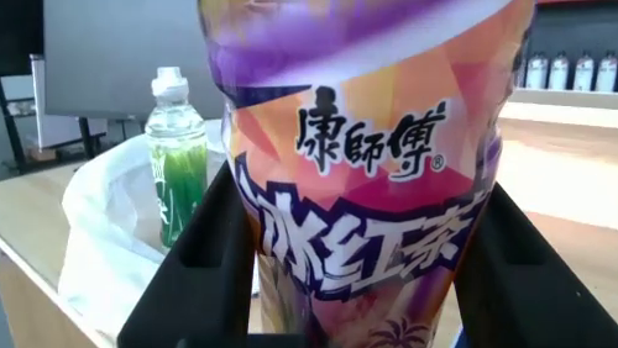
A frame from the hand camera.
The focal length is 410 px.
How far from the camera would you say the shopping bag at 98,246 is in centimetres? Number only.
43.4
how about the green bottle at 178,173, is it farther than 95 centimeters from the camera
No.
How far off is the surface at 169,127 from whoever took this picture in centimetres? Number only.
42.4
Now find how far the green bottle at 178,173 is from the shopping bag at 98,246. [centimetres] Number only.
11.2
